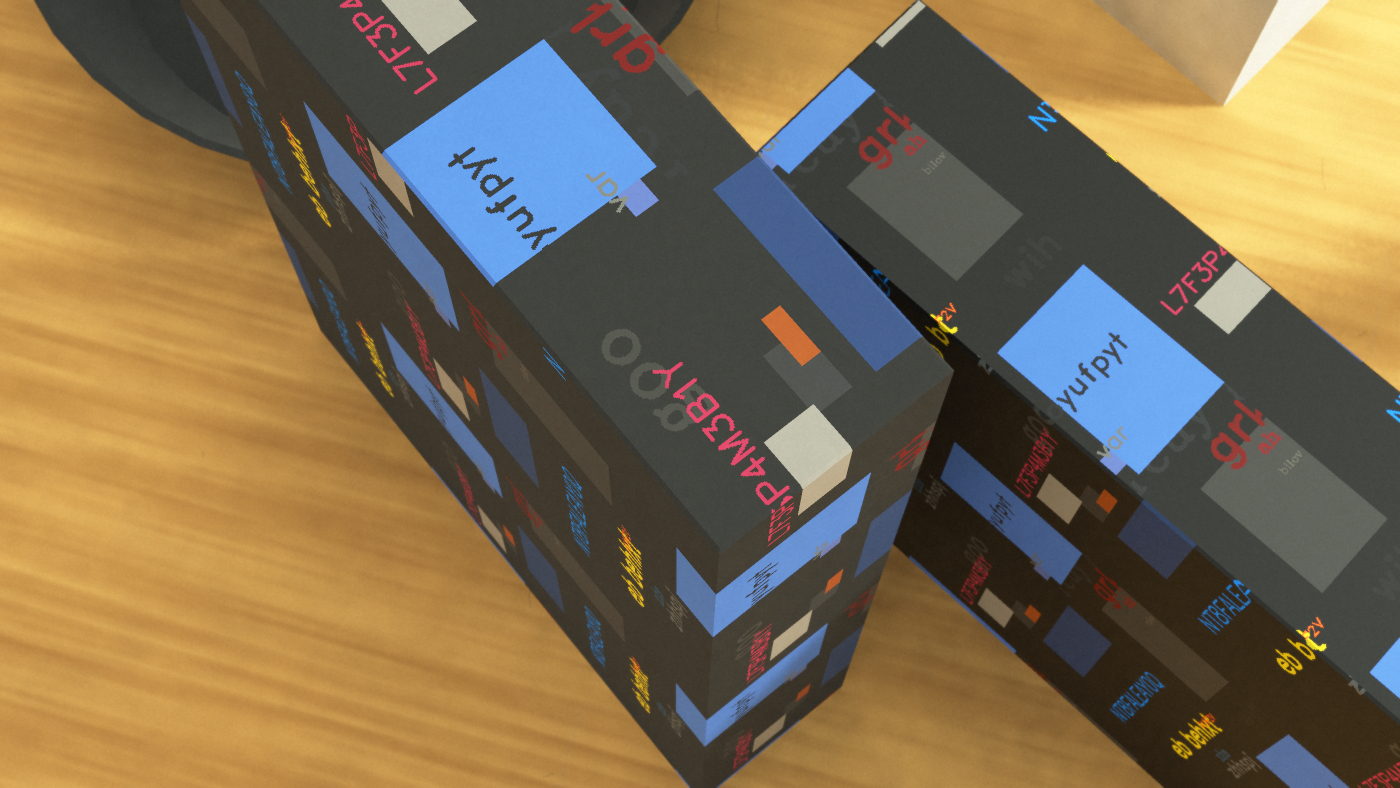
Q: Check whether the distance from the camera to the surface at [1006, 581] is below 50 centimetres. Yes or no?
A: no
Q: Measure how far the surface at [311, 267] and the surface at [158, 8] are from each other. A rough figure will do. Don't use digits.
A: seventeen centimetres
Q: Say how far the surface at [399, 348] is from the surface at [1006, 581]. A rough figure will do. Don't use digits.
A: eighteen centimetres
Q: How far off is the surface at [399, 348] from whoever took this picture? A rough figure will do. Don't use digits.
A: fifty-five centimetres
